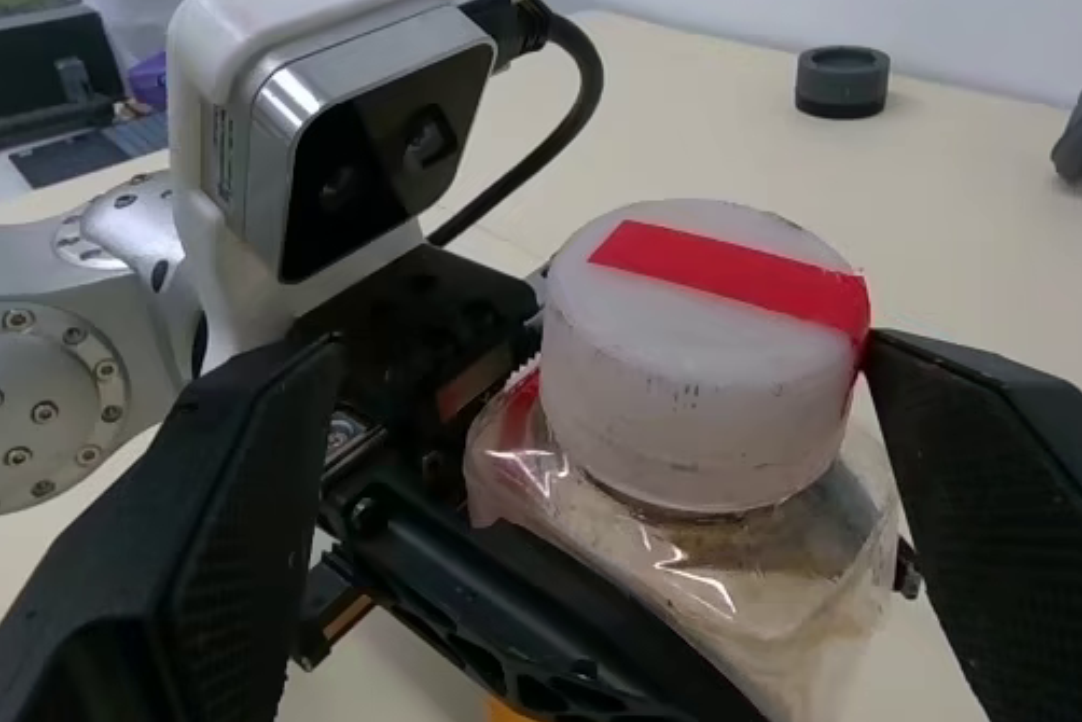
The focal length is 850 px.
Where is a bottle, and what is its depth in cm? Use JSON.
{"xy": [671, 442], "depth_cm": 9.6}
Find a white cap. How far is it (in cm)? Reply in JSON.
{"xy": [695, 399], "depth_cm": 9.3}
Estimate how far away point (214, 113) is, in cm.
12.4
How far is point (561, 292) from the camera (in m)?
0.109
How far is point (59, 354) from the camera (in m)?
0.189
